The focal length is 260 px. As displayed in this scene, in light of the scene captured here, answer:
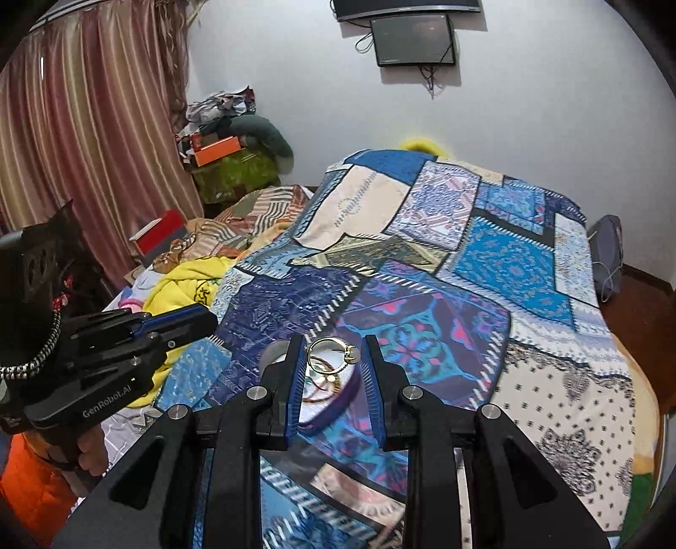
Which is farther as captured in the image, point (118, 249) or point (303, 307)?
point (118, 249)

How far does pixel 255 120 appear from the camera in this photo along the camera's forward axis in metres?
1.352

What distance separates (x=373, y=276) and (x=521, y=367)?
226 millimetres

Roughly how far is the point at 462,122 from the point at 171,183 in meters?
1.829

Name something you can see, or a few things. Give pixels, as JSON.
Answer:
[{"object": "bed", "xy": [549, 380]}, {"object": "gold ring", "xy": [334, 357]}]

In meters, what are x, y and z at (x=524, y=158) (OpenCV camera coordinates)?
(0.985, -0.611, 0.934)

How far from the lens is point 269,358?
0.859 feet

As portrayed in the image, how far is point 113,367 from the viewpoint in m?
0.098

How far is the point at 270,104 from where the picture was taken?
1.431 m

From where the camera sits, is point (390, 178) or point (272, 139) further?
point (272, 139)

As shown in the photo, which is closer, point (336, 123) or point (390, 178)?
point (390, 178)

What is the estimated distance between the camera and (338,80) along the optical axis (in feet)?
3.778

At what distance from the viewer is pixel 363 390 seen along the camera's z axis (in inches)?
9.76

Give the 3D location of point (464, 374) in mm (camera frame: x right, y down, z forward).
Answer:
(136, 96, 226)

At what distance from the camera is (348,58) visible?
1029mm

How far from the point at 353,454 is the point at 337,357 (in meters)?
0.099

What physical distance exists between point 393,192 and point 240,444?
648mm

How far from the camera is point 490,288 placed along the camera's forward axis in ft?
1.159
